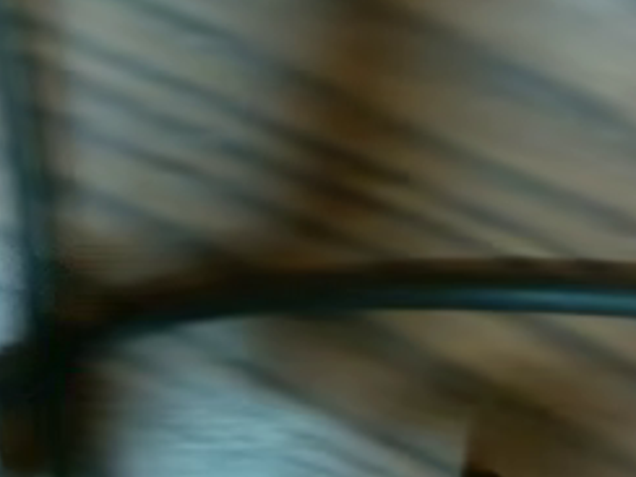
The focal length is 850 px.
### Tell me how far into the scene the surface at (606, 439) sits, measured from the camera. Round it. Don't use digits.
Nine centimetres.

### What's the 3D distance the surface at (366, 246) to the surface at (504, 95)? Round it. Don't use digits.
Two centimetres.

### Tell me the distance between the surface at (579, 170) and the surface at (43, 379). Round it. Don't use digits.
Six centimetres.

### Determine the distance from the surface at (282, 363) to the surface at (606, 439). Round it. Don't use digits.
Four centimetres.

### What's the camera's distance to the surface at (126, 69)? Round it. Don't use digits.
Eight centimetres.

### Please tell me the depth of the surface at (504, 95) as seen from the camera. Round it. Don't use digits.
Eight centimetres.

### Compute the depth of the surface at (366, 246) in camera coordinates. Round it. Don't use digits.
Nine centimetres.

